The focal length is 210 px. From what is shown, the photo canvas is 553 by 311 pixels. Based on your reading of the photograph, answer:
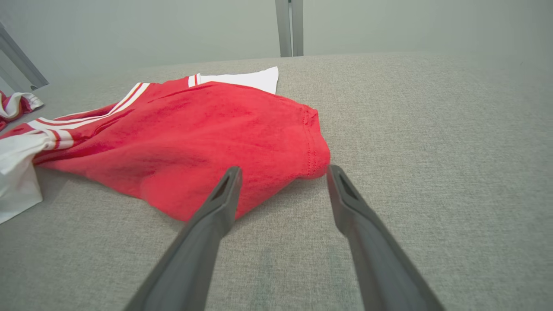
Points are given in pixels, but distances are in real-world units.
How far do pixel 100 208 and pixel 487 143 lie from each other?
1.227 ft

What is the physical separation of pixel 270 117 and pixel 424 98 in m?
0.20

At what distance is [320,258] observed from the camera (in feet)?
0.49

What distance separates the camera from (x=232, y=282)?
0.15 m

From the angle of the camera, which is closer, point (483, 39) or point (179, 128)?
point (179, 128)

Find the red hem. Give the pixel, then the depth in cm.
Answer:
(311, 150), 17.3 cm

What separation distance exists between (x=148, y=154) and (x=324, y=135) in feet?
0.54

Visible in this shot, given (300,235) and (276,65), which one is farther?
(276,65)

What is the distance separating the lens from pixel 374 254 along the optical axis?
0.213ft

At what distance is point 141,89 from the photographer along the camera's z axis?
302 mm

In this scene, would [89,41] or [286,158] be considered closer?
[286,158]

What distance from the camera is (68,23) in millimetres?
660

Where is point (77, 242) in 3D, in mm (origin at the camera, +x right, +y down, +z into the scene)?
(-171, 75, 175)

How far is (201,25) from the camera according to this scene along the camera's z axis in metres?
0.64

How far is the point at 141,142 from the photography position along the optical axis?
18.4cm

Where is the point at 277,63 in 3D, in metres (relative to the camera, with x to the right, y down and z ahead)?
(0.001, -0.161, 0.376)

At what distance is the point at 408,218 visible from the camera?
0.16 meters

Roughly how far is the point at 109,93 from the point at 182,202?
317 millimetres
